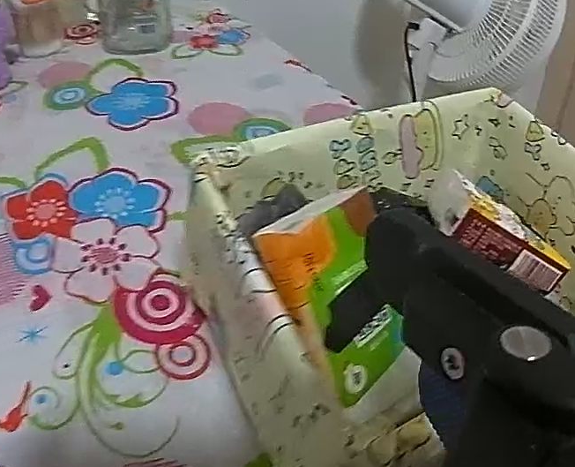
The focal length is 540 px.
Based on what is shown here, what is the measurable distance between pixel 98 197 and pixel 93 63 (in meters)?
0.230

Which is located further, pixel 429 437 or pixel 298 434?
pixel 298 434

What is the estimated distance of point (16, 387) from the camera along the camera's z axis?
254 mm

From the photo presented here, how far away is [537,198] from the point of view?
0.953ft

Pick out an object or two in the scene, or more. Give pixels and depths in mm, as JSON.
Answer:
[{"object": "small jar", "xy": [41, 20], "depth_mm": 515}]

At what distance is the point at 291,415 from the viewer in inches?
6.93

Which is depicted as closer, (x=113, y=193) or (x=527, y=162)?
(x=527, y=162)

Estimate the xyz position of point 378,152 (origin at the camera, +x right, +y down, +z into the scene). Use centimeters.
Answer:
(4.9, -4.2, 28.5)

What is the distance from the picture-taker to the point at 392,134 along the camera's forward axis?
0.929 ft

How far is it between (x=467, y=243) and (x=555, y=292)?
0.094 metres

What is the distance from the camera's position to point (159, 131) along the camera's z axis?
0.433 m

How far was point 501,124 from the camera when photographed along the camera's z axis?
305 mm

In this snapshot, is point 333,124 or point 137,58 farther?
point 137,58

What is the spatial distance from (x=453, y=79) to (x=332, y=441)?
2.311ft

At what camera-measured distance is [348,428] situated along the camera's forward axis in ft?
0.495

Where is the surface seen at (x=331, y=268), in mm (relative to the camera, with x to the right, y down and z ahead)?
(16, 13, 200)

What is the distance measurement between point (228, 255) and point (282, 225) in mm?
24

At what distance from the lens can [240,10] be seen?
2.421 feet
